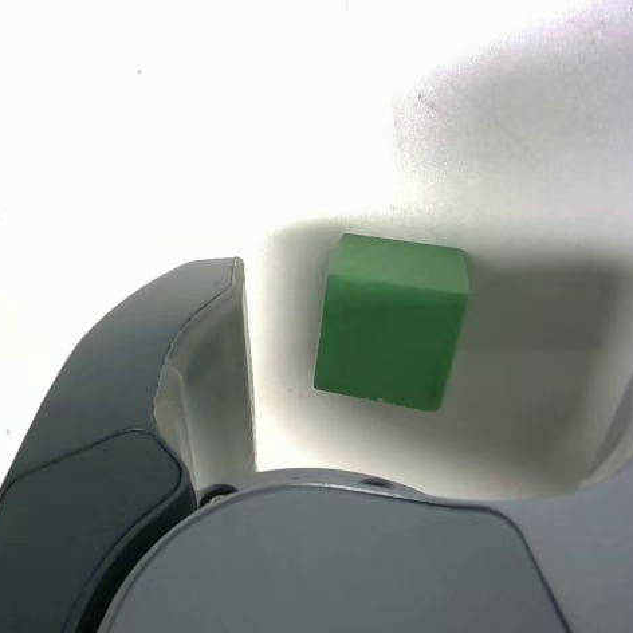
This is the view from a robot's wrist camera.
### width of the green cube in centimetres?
3.9

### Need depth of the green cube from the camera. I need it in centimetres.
15.1

